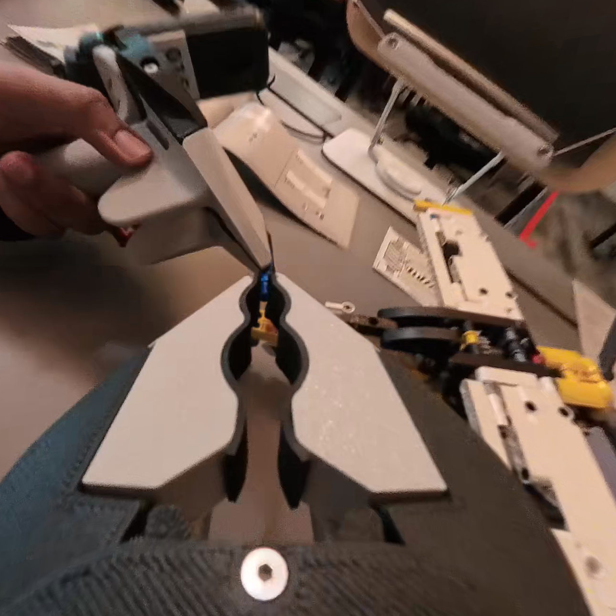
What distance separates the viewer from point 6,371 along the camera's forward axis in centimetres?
16.6

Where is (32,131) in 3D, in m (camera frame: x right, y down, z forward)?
(-0.131, -0.083, 0.166)

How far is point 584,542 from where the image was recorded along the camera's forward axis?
157mm

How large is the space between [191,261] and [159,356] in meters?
0.195

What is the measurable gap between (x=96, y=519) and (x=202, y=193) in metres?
0.130

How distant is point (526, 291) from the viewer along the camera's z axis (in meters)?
0.560

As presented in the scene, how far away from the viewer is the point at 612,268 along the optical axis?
399.9 cm

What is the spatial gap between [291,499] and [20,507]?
0.169 feet

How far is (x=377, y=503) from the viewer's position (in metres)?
0.064

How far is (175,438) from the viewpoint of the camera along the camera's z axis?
0.070 m

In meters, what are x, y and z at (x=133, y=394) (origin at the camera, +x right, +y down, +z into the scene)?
(-0.038, 0.018, 0.078)

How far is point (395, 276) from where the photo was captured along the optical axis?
405mm

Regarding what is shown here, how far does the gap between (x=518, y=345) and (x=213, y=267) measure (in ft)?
0.657

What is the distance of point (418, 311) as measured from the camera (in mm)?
222

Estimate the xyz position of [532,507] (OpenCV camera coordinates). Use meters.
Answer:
(0.035, 0.032, 0.066)

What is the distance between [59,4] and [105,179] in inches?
16.13

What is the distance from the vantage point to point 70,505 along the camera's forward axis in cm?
5.7
